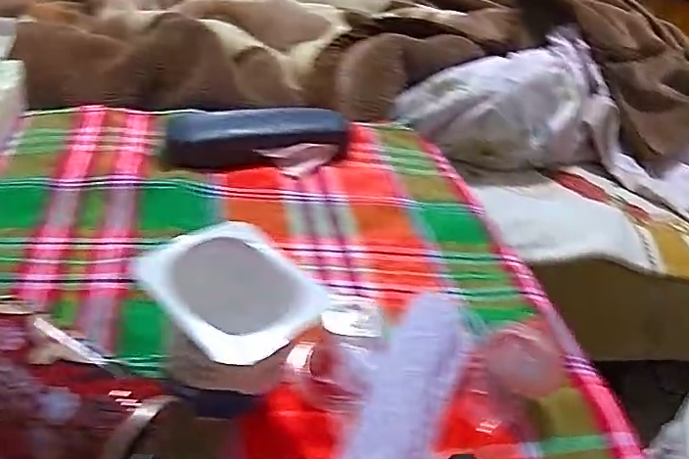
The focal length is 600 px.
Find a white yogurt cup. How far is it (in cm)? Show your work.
Pixel: (230, 293)
Opposite edges: (165, 368), (272, 247)
Size in pixels = √((272 − 165)² + (368 − 247)²) = 162 px
Physical size ≈ 6.5 cm
Distance from the camera = focal length × physical size ÷ size in pixels = 600 × 6.5 ÷ 162 = 24.1 cm
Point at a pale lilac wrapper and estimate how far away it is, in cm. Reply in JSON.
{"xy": [404, 398], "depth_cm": 23.8}
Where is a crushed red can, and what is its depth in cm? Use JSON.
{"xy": [42, 389], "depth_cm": 18.6}
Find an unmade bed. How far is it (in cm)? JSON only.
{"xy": [316, 17], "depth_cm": 83.4}
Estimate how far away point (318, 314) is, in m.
0.224
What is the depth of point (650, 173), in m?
0.878
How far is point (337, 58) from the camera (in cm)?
68.1
